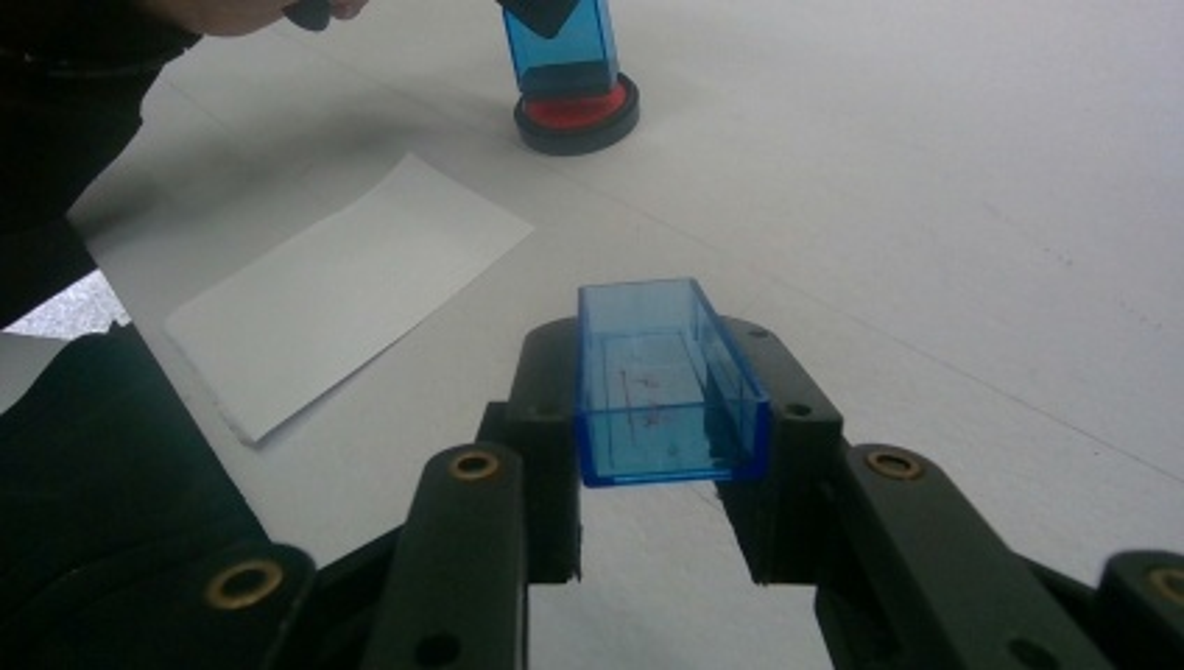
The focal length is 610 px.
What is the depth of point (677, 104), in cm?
33.5
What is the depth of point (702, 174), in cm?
29.4
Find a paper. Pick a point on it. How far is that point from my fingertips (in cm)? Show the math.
Where the fingertips would meet: pixel (638, 369), depth ≈ 11.2 cm
Paper: pixel (319, 305), depth ≈ 27.6 cm
Forward = object depth - fingertip depth = 27.6 - 11.2 = 16.4 cm
Right of the fingertips ≈ -13.2 cm
Down from the fingertips ≈ -1.9 cm
Total distance = sqrt(forward^2 + right^2 + down^2) = sqrt(16.4^2 + (-13.2)^2 + (-1.9)^2) = 21.1 cm
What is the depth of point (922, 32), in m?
0.343
